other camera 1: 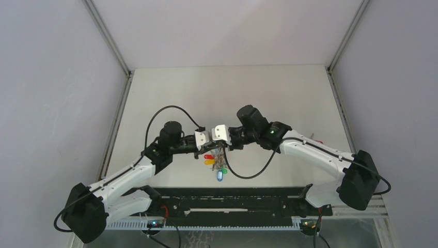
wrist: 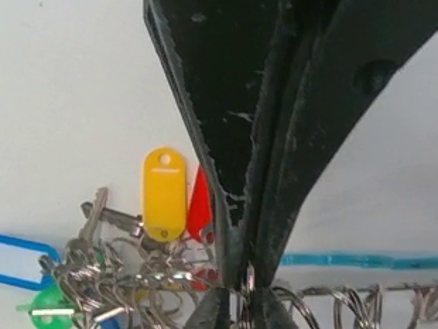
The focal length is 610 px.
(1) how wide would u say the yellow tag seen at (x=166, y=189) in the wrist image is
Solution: 0.024 metres
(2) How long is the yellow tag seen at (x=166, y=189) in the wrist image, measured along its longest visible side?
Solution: 0.051 metres
